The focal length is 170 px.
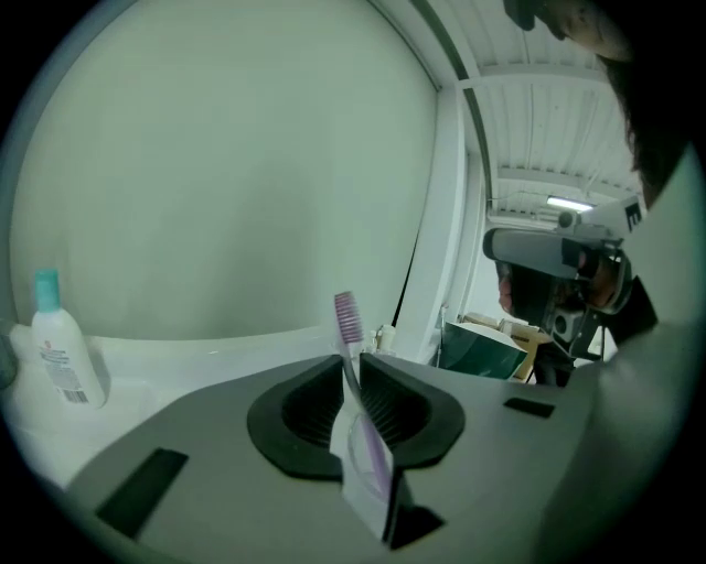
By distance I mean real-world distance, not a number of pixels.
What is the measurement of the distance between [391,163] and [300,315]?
2.303 ft

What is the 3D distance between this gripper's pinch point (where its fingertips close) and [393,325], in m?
0.950

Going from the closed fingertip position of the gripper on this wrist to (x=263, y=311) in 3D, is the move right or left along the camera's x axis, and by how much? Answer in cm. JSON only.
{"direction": "left", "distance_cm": 24.0}

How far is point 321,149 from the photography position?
0.394m

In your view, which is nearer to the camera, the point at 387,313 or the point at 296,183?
the point at 296,183

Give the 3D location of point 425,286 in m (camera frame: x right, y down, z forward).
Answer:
(0.415, 0.046, 0.906)

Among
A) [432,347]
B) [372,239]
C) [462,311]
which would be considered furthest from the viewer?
[462,311]

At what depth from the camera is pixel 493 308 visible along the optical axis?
9.923 ft

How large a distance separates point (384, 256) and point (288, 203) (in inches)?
18.65

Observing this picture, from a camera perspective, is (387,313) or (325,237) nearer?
(325,237)

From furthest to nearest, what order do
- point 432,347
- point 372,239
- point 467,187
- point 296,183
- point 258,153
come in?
point 467,187 > point 432,347 > point 372,239 > point 296,183 > point 258,153

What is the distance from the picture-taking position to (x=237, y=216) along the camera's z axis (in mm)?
301

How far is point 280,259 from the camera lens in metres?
0.400

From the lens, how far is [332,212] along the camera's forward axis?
480 millimetres

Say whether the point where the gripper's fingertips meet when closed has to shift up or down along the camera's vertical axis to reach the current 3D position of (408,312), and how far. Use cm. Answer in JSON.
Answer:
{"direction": "down", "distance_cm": 14.7}

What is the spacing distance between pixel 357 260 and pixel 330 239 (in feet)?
0.501

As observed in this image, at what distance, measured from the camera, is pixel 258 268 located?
0.363 m

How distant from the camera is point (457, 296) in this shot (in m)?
1.609

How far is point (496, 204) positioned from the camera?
2.554 m

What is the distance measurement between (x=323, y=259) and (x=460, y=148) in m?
1.182

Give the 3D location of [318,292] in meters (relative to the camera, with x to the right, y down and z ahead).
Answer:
(-0.108, 0.042, 0.515)

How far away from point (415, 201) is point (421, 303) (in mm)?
578

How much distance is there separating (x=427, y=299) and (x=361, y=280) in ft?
1.540

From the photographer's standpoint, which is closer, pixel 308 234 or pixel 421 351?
pixel 308 234

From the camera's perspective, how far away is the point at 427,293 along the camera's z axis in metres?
0.895

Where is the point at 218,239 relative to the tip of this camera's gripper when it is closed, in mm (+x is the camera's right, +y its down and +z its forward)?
(-285, -135, 175)

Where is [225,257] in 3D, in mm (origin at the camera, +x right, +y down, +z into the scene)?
(-271, -47, 303)
